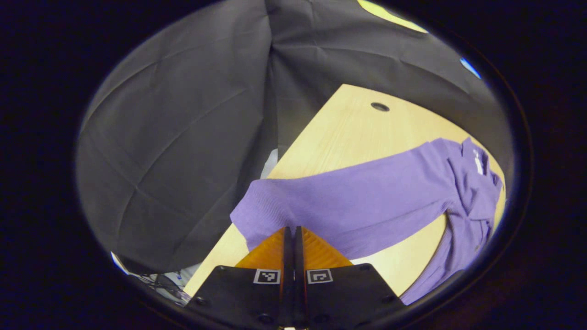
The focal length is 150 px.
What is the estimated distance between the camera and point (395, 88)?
0.412 m

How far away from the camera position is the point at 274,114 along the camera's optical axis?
35.95 inches

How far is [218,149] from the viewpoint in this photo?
2.003 feet

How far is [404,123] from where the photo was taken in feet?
1.004

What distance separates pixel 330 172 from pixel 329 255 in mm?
153

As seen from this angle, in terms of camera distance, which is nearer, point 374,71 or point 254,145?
point 374,71

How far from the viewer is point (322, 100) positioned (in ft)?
2.339

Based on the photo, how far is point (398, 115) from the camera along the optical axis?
0.333 metres

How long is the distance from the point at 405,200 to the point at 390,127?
224 mm

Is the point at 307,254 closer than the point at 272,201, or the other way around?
the point at 307,254

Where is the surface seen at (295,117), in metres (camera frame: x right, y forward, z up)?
(0.008, 0.893, 0.369)

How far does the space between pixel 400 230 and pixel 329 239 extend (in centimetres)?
10.1

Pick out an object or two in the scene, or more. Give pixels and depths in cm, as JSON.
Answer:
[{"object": "sleeve", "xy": [348, 206], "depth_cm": 18.2}]

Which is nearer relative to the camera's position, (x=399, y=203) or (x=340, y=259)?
(x=340, y=259)

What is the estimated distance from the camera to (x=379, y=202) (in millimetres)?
178

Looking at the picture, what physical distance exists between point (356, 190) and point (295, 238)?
0.125 metres

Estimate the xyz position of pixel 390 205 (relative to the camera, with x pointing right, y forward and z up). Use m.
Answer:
(0.140, 0.172, -0.061)

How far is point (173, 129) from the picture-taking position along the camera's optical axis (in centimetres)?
38.7
